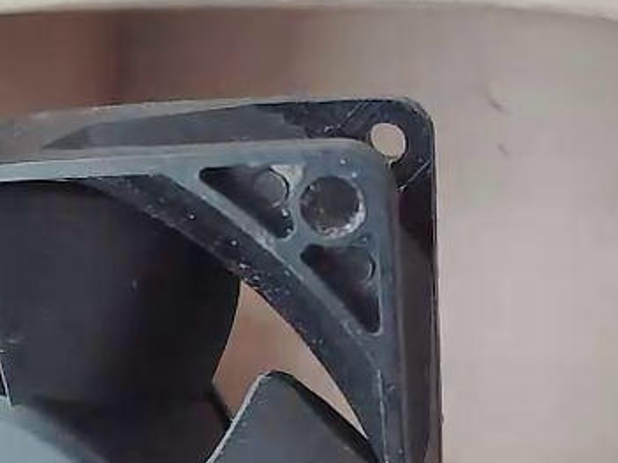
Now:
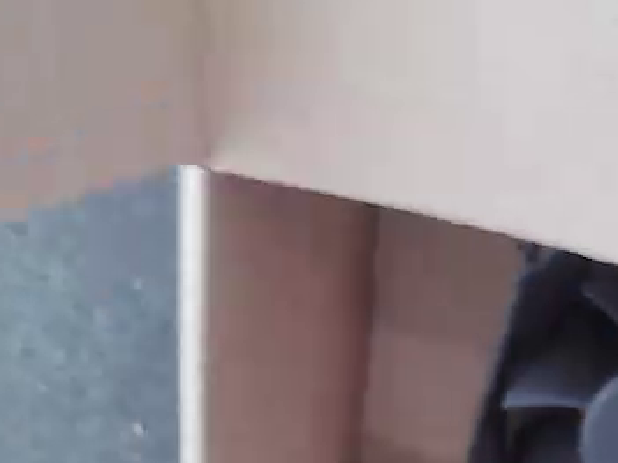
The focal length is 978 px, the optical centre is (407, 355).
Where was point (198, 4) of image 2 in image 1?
out of view
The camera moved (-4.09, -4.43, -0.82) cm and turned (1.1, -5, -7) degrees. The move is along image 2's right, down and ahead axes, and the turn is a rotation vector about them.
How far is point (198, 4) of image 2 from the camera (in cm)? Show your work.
Same point in image 1: out of view, so can't triangulate
Depth ≈ 17.2 cm
